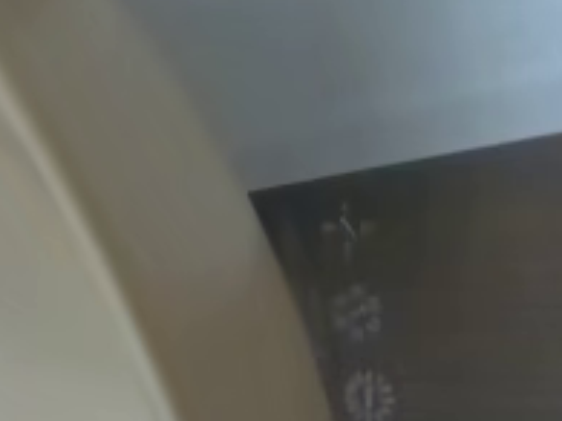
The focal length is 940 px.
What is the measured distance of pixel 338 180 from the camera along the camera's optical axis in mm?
166

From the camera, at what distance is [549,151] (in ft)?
0.480

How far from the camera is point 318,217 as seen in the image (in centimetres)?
16.9

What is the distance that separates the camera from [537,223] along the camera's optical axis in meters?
0.149

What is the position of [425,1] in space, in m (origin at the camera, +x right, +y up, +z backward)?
(0.024, 0.034, -0.153)

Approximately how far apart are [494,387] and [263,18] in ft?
0.250

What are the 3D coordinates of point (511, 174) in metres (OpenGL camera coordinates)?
(0.037, 0.006, -0.150)

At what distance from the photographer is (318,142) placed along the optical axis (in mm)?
167

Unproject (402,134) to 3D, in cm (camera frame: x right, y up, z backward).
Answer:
(2.1, 1.3, -15.8)

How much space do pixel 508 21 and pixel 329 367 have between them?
6.9 centimetres

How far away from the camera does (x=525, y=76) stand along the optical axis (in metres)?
0.146

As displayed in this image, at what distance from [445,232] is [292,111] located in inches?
1.39

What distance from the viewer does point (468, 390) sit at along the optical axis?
0.520ft

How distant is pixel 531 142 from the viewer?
0.483 ft

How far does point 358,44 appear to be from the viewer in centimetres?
16.0
